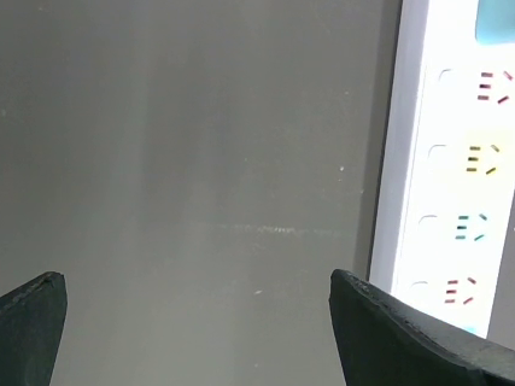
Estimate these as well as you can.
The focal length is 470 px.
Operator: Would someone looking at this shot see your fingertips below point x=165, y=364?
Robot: no
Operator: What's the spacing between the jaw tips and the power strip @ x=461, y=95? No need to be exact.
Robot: 21 cm
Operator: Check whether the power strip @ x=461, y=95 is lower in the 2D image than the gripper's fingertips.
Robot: no
